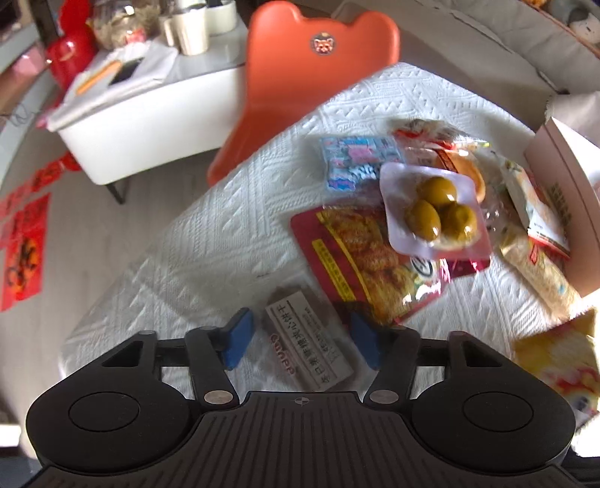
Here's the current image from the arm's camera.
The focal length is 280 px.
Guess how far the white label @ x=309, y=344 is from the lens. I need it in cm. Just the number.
15.9
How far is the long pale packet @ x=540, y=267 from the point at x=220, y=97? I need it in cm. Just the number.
68.8
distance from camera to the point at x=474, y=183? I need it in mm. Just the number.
188
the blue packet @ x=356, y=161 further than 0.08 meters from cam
yes
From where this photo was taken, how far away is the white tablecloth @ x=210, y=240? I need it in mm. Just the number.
190
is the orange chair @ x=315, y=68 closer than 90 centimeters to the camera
yes
